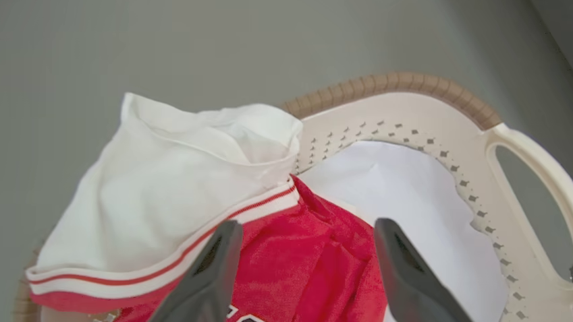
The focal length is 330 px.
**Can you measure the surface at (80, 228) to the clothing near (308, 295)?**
approx. 14 cm

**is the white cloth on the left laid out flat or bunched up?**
it's loosely bunched up and draped over the basket's edge.

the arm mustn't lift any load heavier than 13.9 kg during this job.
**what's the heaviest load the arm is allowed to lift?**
13.9 kg

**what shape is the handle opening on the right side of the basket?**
a long rounded oval

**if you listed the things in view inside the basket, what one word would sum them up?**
laundry

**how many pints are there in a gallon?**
8 pints

